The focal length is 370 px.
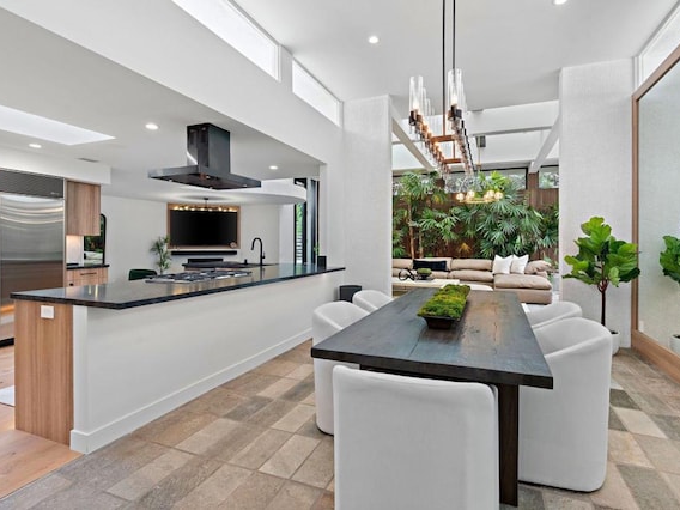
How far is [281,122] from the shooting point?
12.9 feet

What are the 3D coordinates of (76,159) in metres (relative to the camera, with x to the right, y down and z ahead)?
(-3.43, -1.24, 4.98)

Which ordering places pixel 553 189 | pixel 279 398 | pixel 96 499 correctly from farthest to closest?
pixel 553 189
pixel 279 398
pixel 96 499

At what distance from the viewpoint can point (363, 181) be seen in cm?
534

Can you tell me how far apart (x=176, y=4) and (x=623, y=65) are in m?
4.69

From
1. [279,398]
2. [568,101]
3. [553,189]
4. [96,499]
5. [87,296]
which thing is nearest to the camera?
[96,499]

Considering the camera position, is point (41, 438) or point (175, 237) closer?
point (41, 438)

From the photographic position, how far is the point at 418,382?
4.00 feet

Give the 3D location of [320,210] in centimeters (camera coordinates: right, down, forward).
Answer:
(-29, -67, 558)

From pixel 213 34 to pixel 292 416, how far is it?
2930 millimetres

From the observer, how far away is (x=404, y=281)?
7578 mm

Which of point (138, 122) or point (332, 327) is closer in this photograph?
point (332, 327)

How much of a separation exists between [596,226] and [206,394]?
4.10 m

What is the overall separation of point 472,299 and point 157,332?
240cm

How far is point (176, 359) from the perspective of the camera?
9.15 feet

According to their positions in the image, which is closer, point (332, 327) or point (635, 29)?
point (332, 327)

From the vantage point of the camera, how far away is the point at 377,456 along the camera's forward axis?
51.4 inches

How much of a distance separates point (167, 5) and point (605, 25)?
3916 mm

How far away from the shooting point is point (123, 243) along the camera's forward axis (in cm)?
838

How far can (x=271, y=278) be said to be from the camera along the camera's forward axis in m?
3.67

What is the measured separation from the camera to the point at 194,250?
31.8ft

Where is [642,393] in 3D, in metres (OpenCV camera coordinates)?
(2.43, 1.11, 2.92)

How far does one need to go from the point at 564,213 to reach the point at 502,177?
15.4ft
